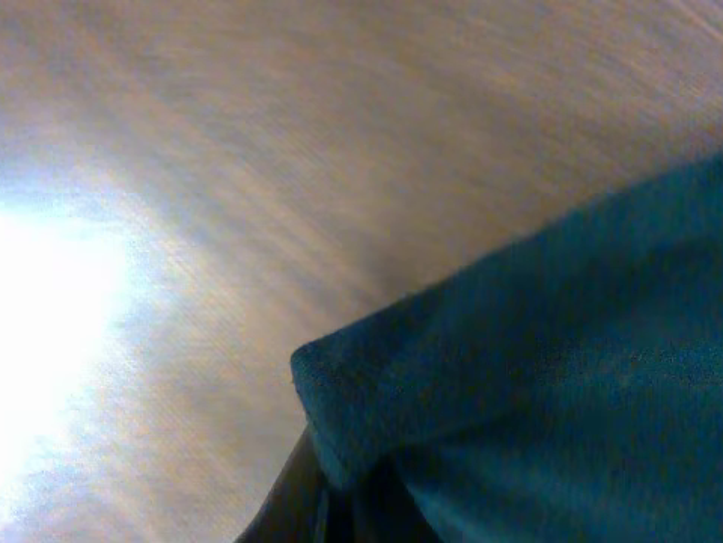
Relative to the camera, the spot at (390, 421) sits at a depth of 173 mm.
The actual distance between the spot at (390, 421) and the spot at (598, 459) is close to 75 mm.
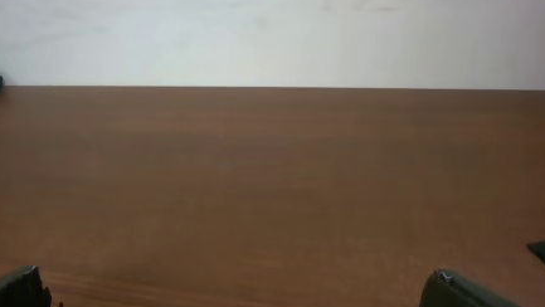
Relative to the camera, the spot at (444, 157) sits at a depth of 450 mm.
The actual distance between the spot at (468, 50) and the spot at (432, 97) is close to 80 mm.
